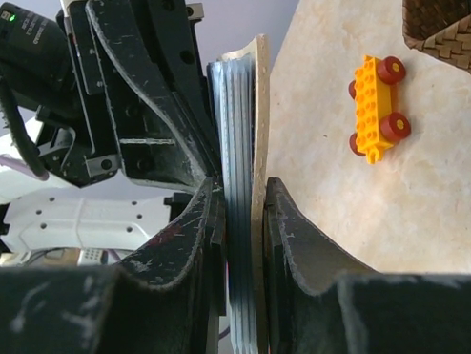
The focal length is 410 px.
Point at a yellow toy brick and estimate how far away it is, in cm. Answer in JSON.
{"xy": [382, 123], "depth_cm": 39.1}
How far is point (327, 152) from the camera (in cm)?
51.7
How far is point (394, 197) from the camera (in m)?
0.39
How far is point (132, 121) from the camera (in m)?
0.22
